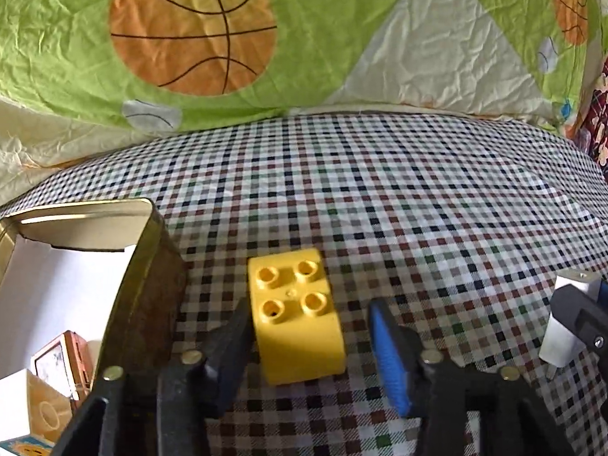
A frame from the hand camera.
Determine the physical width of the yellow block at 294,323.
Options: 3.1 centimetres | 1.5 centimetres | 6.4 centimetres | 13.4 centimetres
3.1 centimetres
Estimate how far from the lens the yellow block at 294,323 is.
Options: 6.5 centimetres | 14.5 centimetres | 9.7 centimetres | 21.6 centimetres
9.7 centimetres
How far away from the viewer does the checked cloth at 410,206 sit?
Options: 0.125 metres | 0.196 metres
0.196 metres
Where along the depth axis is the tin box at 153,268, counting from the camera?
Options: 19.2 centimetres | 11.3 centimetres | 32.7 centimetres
11.3 centimetres
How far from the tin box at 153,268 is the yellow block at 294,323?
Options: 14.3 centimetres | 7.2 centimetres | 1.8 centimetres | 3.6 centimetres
7.2 centimetres
